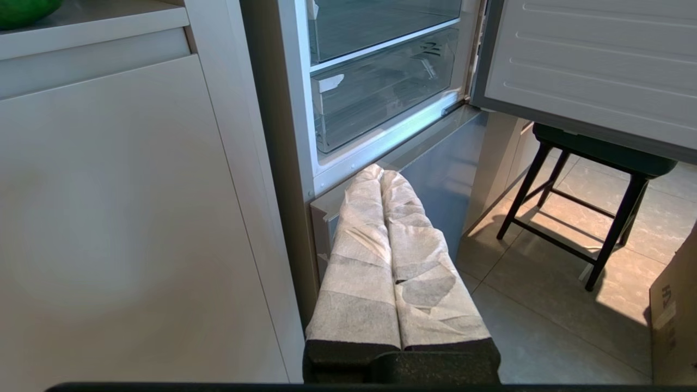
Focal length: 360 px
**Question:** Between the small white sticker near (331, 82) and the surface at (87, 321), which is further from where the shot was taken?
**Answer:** The small white sticker near (331, 82)

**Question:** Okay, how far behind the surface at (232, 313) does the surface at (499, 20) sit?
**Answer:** 13.2 cm

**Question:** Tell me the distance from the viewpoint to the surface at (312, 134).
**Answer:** 57.7 cm

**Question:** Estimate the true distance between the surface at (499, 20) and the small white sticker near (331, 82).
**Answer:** 44.4 cm

